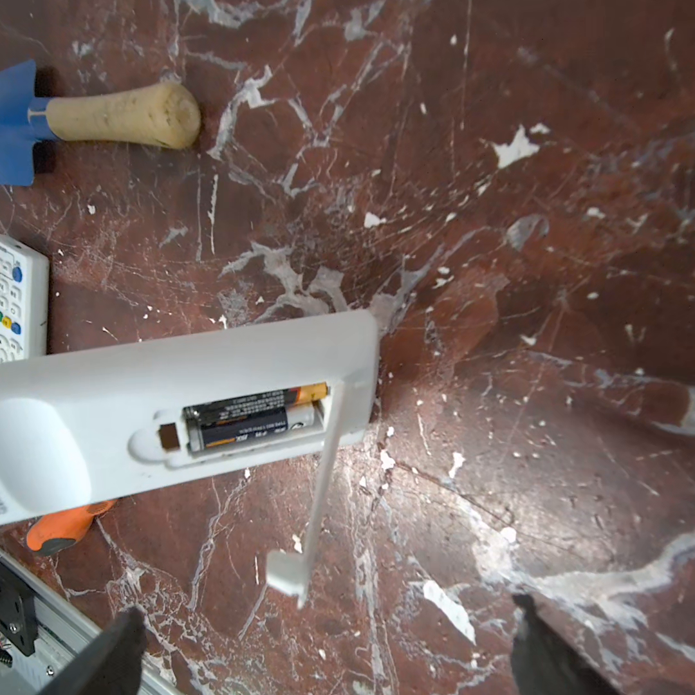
Is the pale wooden handle located at (94, 120) supposed to come closer to the camera or go farther from the camera to get to the white remote control located at (53, 425)? closer
which way from the jaws is the white remote control located at (53, 425) in the image, right or left? left
Which sideways direction is toward the pale wooden handle located at (94, 120) for the gripper, left or right? left
What's the vertical direction in the image for the gripper to retreat from the pale wooden handle located at (94, 120)? down
